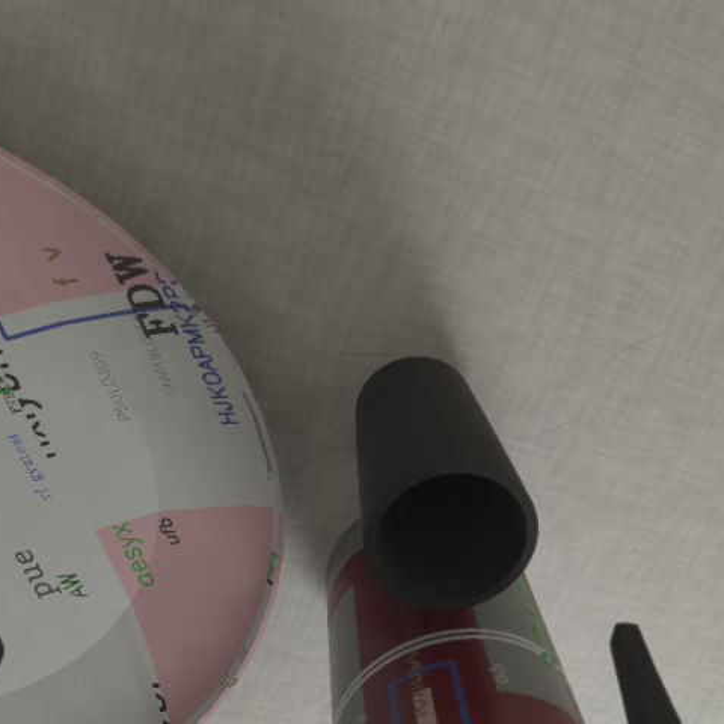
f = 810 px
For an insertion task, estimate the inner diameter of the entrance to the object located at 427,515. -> 3 cm
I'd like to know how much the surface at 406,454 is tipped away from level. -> 89°
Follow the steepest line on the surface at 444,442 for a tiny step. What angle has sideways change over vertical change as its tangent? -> 1°
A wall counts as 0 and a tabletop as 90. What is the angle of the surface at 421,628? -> 0°
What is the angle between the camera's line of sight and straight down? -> 24°
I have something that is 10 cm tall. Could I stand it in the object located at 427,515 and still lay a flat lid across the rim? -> No
